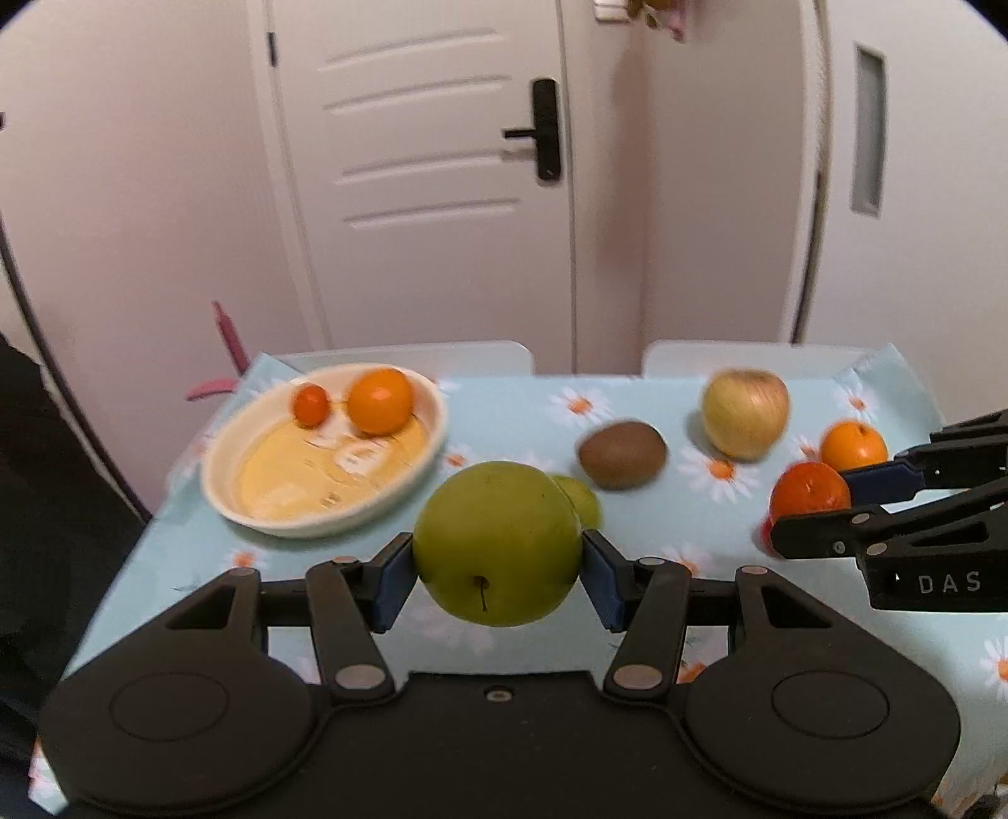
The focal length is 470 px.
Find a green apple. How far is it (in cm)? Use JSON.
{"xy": [498, 542], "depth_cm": 12.4}
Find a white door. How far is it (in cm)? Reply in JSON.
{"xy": [428, 177], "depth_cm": 107.2}
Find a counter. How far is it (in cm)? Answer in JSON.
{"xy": [189, 549], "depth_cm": 28.5}
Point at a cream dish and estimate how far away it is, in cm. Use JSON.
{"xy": [403, 486], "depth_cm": 28.7}
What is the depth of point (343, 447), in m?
0.362
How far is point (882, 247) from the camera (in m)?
0.361
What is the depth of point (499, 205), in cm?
110.6
